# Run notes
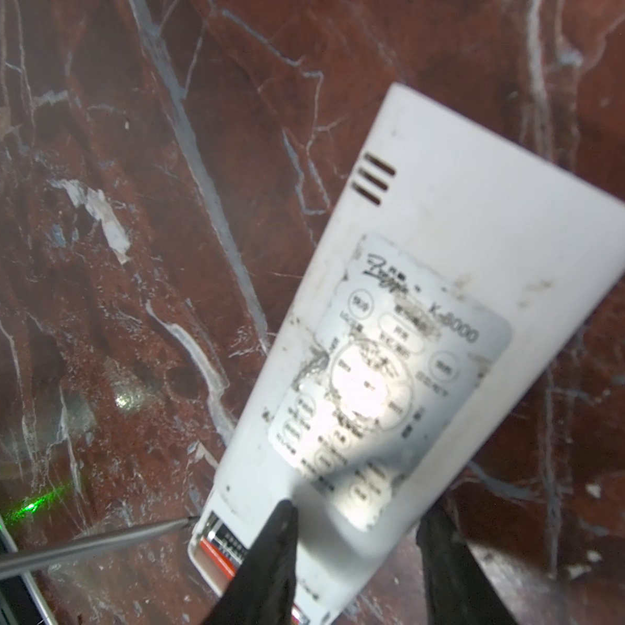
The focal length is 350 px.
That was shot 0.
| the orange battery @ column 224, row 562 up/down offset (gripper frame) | 2.8cm down |
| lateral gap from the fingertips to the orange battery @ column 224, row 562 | 4.0cm to the left |
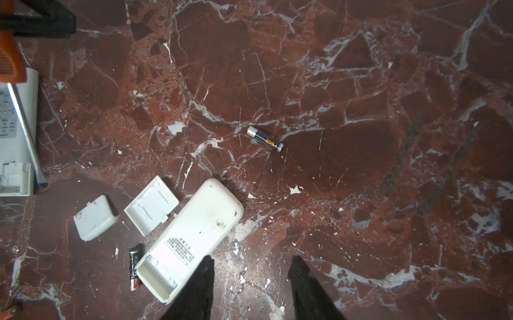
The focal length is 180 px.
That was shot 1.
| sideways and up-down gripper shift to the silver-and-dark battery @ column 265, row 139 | 1.9cm to the right / 1.8cm up |
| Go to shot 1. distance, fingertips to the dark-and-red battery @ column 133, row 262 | 18.9cm |
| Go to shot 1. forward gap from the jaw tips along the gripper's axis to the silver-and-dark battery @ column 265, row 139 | 12.6cm |
